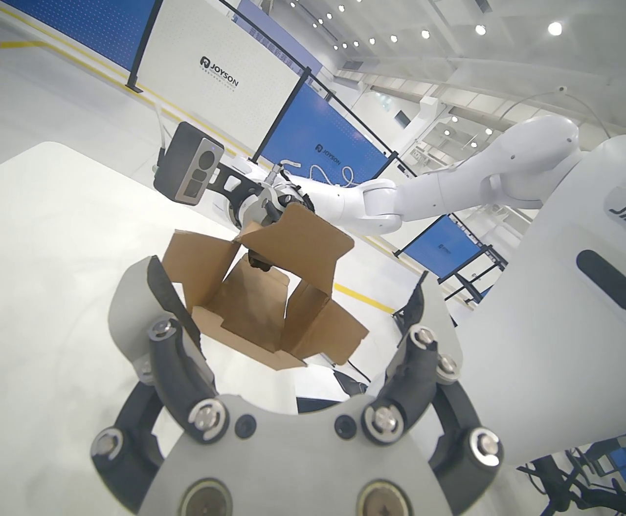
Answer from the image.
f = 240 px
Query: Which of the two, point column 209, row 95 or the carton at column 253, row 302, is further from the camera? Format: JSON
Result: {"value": "point column 209, row 95"}
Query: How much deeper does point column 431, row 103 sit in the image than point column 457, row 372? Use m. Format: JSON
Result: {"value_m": 4.58}
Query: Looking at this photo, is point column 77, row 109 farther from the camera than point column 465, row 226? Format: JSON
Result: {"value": false}
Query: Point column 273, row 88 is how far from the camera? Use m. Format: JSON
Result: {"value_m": 2.38}
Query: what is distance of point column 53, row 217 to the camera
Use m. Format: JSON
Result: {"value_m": 0.35}
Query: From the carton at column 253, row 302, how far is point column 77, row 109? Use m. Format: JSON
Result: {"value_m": 2.30}
